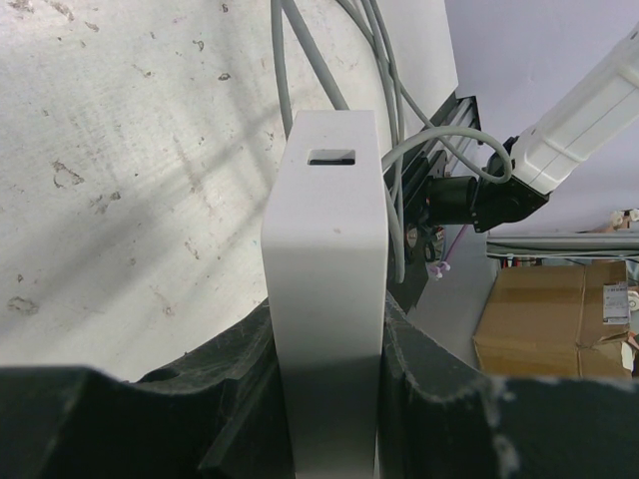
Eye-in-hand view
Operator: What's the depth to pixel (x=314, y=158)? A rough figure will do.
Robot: Pixel (x=314, y=158) sits about 10 centimeters away.
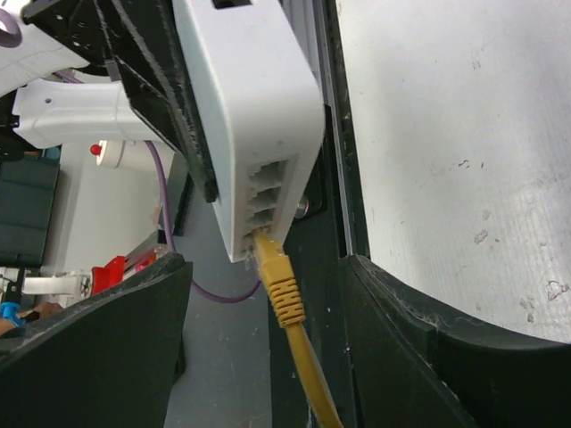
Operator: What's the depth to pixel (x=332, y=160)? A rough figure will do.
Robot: Pixel (x=332, y=160) sits about 45 centimeters away.
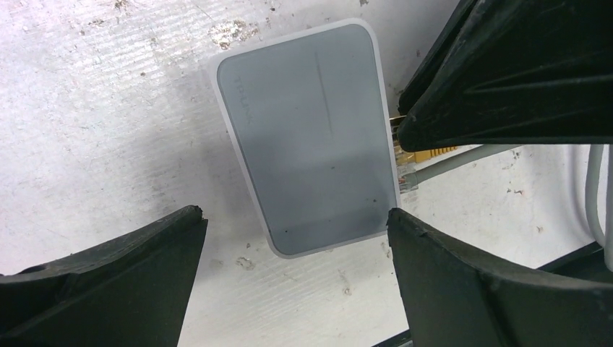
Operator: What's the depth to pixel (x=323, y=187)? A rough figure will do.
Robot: Pixel (x=323, y=187) sits about 15 centimeters away.
